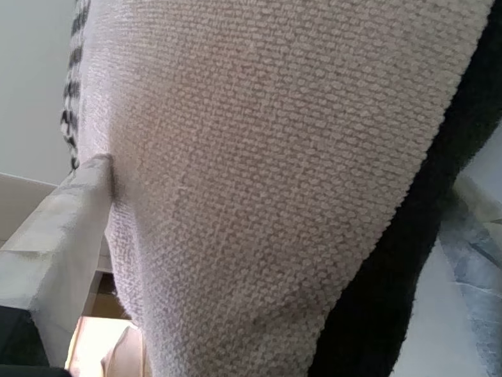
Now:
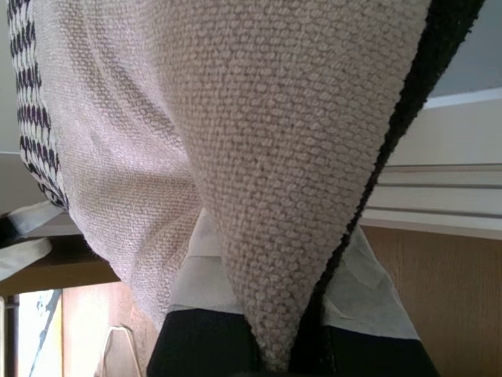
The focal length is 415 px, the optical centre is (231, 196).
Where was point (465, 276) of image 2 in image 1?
out of view
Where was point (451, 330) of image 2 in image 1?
out of view
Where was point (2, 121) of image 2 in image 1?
[54, 149]
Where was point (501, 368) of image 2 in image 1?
out of view
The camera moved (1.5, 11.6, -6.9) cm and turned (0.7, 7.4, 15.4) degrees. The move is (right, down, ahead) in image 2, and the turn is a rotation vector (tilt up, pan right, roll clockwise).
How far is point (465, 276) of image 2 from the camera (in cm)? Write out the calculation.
Match in image 1: out of view, so can't triangulate
Estimated depth ≈ 65.0 cm
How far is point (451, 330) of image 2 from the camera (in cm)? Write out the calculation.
Match in image 1: out of view, so can't triangulate
Estimated depth ≈ 66.7 cm
